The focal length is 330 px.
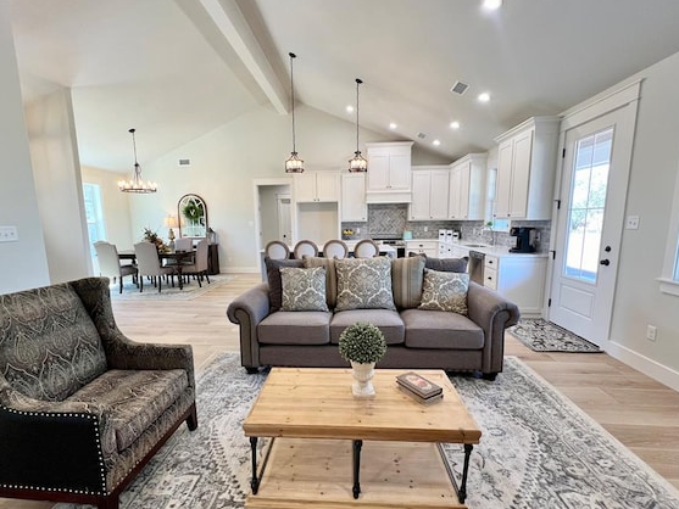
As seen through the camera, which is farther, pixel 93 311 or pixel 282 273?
pixel 282 273

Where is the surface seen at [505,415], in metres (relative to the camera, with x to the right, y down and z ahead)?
(1.10, 1.08, 2.21)

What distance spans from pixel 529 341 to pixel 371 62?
371 centimetres

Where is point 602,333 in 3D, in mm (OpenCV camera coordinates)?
(2560, 772, 3281)

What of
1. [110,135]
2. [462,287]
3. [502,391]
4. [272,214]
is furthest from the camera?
[272,214]

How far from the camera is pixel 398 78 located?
4.41 metres

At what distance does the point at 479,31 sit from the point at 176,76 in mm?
4196

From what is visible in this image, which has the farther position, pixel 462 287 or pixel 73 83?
pixel 73 83

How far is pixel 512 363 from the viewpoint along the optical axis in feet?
9.80

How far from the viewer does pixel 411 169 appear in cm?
705

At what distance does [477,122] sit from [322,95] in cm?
293

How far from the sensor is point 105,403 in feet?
5.12

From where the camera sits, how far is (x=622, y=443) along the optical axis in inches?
75.9

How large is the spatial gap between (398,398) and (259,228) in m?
6.74

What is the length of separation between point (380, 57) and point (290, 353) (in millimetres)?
3486

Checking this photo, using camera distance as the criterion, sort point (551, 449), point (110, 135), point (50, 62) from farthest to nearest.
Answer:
point (110, 135) > point (50, 62) > point (551, 449)

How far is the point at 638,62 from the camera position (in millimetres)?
2811

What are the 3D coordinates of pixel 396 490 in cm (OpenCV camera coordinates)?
(26, 110, 151)

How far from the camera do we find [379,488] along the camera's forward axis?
59.8 inches

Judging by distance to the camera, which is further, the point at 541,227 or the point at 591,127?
the point at 541,227

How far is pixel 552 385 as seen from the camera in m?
2.60

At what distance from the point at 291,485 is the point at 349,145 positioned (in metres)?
6.94

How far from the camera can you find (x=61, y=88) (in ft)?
14.3
